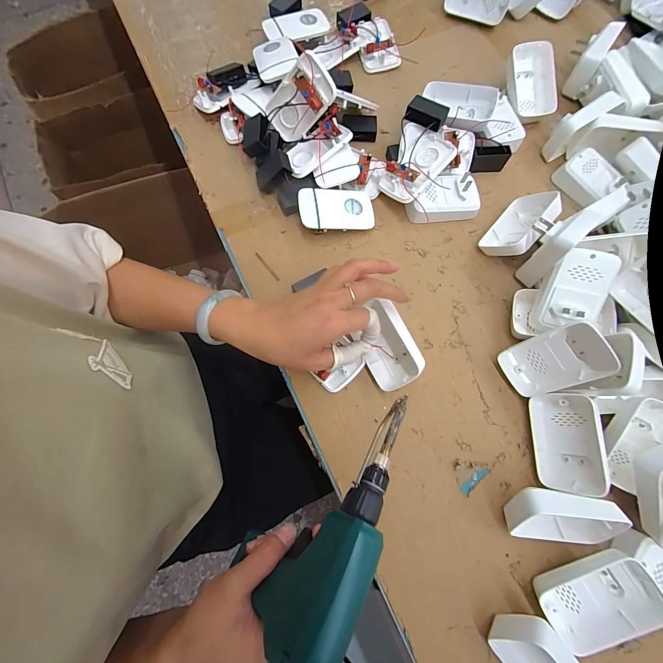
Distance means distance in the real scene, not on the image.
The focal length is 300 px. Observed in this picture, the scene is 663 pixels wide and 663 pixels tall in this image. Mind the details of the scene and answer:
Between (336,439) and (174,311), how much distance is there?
22.0 centimetres

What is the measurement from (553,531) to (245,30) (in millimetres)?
791

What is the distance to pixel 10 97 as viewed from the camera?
4.530ft

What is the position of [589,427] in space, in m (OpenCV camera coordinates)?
(0.267, 0.099, 0.316)

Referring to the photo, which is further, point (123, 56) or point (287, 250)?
point (123, 56)

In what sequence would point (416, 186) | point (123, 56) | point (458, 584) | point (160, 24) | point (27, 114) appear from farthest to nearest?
point (27, 114)
point (123, 56)
point (160, 24)
point (416, 186)
point (458, 584)

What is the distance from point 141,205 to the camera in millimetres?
869

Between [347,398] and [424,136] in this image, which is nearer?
[347,398]

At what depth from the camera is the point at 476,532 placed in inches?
12.51

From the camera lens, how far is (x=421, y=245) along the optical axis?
39.9 centimetres

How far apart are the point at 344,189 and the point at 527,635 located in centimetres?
49.0

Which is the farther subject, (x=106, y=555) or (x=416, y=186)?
(x=416, y=186)

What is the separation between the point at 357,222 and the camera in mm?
387

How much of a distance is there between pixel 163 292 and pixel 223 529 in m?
0.322

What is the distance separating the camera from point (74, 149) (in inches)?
40.20

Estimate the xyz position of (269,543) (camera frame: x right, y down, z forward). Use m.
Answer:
(-0.048, 0.163, 0.234)

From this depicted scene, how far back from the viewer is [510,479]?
33.0 cm

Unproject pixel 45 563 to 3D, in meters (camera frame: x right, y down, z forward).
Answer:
(-0.160, 0.130, 0.171)

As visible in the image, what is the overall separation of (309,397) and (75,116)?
1.215 metres

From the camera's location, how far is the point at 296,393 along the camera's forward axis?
0.353 m

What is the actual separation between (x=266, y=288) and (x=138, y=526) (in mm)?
259

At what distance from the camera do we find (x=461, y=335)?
0.370 meters

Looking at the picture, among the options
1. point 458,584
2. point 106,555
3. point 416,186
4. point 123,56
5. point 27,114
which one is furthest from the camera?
point 27,114
